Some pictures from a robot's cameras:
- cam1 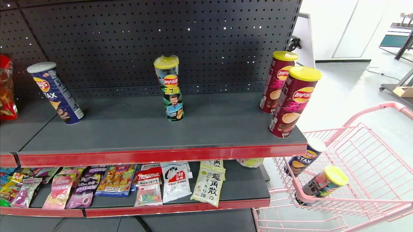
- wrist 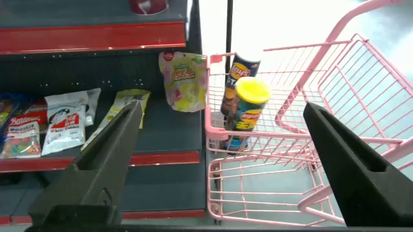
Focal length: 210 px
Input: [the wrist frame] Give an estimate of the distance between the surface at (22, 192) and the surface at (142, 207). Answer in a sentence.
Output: My estimate is 59.0cm.
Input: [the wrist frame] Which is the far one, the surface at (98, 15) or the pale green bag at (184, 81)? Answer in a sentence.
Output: That would be the pale green bag at (184, 81).
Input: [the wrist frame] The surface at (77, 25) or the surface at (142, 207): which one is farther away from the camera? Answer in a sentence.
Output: The farther one is the surface at (142, 207).
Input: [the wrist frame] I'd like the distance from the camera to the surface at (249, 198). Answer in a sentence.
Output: It's roughly 108.3cm from the lens.
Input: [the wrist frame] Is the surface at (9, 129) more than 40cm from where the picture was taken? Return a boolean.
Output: true
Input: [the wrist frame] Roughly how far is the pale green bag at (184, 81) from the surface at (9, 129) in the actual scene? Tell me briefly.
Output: Estimated: 59.8cm.
